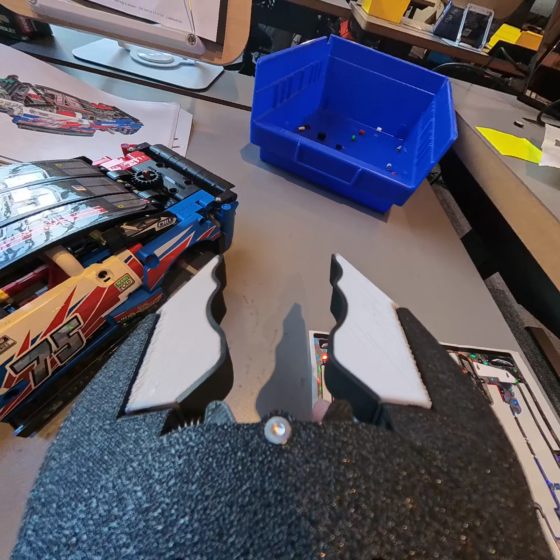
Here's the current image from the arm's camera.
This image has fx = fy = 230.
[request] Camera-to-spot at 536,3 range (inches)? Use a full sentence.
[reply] The depth of the spot at 536,3 is 128.9 inches.
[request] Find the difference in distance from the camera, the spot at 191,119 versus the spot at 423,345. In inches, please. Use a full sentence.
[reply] The depth gap between the spot at 423,345 and the farther spot at 191,119 is 10.4 inches.
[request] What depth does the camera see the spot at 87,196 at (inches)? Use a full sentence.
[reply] Looking through the camera, the spot at 87,196 is about 5.5 inches away.
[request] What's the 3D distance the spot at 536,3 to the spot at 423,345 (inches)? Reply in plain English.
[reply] Straight-line distance, the spot at 536,3 to the spot at 423,345: 241.4 inches.
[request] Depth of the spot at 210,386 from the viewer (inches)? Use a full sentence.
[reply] The camera is separated from the spot at 210,386 by 2.7 inches.
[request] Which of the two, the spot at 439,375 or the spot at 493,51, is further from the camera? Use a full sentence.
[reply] Between the spot at 439,375 and the spot at 493,51, the one lying at greater depth is the spot at 493,51.
